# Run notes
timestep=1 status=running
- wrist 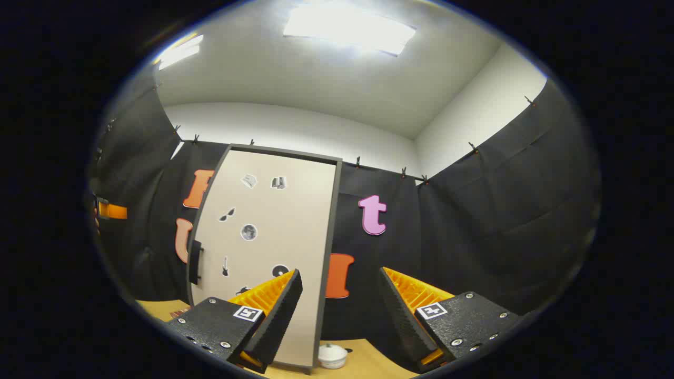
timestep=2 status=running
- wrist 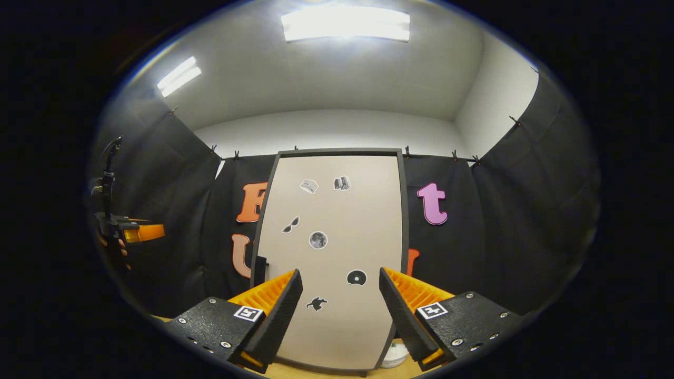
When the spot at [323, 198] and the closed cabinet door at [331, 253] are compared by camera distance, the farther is the spot at [323, 198].
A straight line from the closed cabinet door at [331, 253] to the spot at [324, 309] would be 17 cm long.
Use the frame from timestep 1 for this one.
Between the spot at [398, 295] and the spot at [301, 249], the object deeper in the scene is the spot at [301, 249].
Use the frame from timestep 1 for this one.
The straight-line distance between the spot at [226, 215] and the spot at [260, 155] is 25 cm.
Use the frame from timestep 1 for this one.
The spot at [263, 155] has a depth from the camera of 53 cm.
